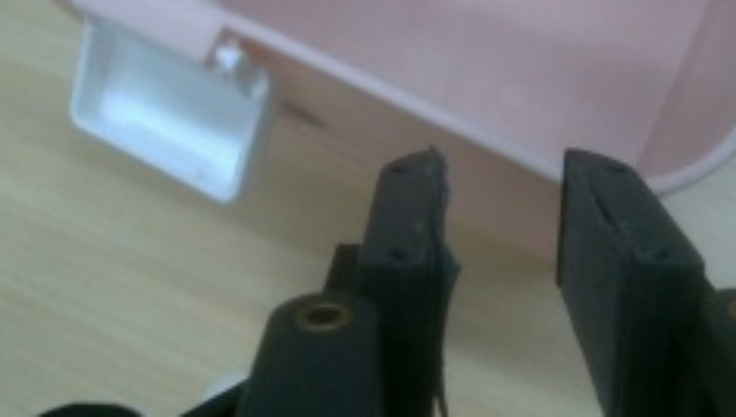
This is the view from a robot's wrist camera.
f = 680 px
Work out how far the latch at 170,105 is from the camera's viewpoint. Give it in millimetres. Roughly 150 mm.
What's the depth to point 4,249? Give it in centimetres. I'd say 27.4 cm.
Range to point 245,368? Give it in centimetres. About 24.8 cm.
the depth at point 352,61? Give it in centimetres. I'd say 25.8 cm.
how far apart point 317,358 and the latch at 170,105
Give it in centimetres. approx 10.0 cm
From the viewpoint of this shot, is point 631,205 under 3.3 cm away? No
